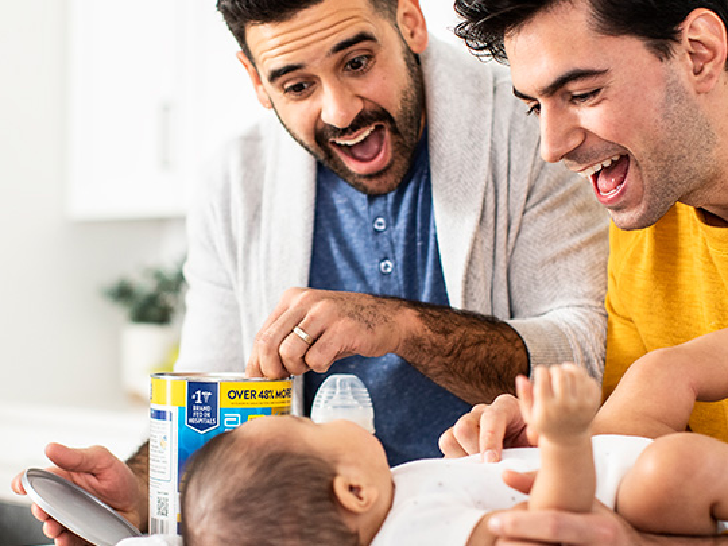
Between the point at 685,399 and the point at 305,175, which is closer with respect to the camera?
the point at 685,399

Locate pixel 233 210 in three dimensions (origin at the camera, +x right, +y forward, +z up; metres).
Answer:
(-0.22, 1.83, 0.10)

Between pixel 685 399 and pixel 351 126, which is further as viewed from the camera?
pixel 351 126

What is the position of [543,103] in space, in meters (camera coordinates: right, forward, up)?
(0.19, 1.17, 0.18)

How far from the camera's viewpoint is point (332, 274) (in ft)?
5.79

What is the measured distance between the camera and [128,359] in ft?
11.3

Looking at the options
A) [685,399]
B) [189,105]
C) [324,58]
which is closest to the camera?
[685,399]

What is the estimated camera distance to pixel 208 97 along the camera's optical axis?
3153mm

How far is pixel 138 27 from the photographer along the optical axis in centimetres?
330

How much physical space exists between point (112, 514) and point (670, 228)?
745 mm

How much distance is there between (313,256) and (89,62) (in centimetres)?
192

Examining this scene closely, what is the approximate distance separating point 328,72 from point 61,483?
0.77m

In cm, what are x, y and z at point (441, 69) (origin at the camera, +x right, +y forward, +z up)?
(12, 173, 32)

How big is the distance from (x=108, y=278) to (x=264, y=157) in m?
1.96

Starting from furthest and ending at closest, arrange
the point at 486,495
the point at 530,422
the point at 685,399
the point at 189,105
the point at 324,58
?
the point at 189,105 > the point at 324,58 > the point at 685,399 > the point at 486,495 > the point at 530,422

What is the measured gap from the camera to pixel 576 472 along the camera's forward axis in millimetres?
766

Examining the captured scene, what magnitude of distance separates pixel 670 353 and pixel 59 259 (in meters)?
2.76

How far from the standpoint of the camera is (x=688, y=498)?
33.8 inches

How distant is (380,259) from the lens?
172 centimetres

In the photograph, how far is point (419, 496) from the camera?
85 centimetres

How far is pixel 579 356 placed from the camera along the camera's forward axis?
1.48m

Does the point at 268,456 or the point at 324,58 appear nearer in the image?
the point at 268,456

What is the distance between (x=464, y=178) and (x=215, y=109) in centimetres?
161
